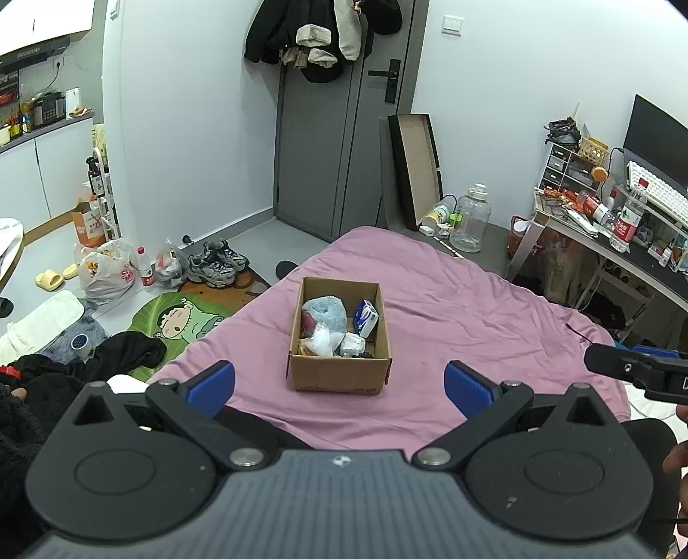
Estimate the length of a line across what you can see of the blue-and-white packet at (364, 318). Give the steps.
Actual span: about 6.3 cm
Endpoints: (357, 334), (372, 304)
Apparent span = sqrt((372 - 357)^2 + (334 - 304)^2) = 34 px
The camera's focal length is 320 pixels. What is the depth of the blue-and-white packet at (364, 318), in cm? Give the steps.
Depth = focal length * actual span / apparent span = 320 * 6.3 / 34 = 59.3 cm
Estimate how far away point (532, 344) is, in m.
0.628
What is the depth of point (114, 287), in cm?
119.6
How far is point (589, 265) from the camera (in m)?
0.936
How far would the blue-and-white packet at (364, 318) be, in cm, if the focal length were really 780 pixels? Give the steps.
Depth = focal length * actual span / apparent span = 780 * 6.3 / 34 = 144.5 cm
